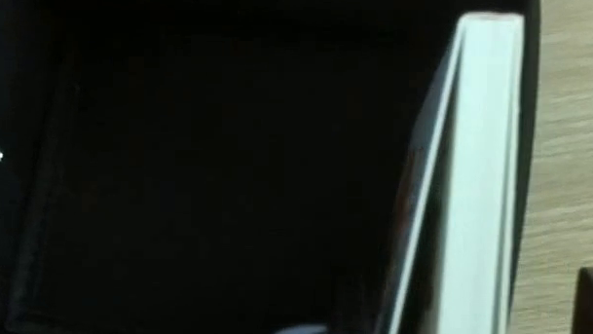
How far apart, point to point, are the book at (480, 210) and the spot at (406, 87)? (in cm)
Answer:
12.5
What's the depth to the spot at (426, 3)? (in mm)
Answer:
233
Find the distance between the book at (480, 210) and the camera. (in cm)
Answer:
13.7
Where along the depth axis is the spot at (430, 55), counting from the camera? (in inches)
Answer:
10.1
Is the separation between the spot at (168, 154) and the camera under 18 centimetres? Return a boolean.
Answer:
False
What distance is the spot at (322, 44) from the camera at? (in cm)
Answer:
26.5
